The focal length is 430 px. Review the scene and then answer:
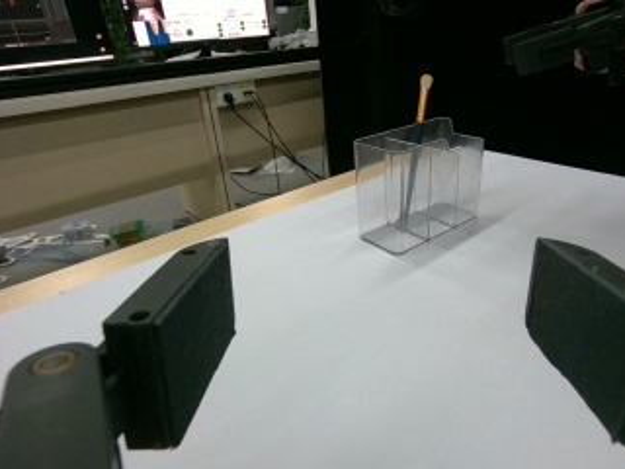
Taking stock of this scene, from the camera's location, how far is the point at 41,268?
181.5cm

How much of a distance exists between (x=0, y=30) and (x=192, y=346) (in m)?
1.920

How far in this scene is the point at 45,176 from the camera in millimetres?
1424

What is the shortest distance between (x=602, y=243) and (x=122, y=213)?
222.9cm

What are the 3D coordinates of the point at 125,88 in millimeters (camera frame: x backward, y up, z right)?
(-1377, 458, -582)

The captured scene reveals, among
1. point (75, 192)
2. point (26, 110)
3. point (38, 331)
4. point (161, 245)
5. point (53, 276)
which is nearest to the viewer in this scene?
point (38, 331)

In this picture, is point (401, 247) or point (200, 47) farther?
point (200, 47)

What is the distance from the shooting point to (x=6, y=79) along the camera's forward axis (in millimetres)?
1238

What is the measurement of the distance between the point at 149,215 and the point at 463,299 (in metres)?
2.072

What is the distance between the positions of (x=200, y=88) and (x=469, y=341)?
148.1 cm

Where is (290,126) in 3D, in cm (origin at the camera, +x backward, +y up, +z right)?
(-177.9, 45.2, -8.9)

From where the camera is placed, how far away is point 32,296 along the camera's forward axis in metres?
0.427

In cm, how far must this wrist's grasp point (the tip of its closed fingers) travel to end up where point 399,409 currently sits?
16.0

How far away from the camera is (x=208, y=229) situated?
541mm

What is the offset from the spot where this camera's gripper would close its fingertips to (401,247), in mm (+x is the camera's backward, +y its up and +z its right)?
(-279, -4, 65)

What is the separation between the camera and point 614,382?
0.069 metres

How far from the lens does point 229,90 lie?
5.213 ft

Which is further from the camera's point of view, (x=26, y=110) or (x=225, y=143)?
(x=225, y=143)

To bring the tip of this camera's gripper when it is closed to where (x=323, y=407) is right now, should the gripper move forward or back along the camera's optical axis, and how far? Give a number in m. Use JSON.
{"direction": "forward", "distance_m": 0.136}

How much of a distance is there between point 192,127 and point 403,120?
2.531ft

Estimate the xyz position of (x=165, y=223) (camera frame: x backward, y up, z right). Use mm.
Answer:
(-2100, 52, -702)

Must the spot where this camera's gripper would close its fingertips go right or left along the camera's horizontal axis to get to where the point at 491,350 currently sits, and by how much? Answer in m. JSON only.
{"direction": "right", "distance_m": 0.100}

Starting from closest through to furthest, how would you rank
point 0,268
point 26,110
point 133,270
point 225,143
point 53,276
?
point 133,270 < point 53,276 < point 26,110 < point 225,143 < point 0,268

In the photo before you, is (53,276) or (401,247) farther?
(53,276)

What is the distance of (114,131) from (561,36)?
1473 millimetres

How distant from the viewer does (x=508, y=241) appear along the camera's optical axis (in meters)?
0.398

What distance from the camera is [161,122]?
154.3cm
